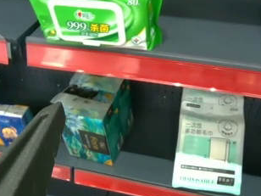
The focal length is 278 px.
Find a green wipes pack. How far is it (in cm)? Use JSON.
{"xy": [92, 8], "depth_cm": 39.1}
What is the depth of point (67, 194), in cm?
103.3
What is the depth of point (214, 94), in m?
0.772
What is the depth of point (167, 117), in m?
0.863
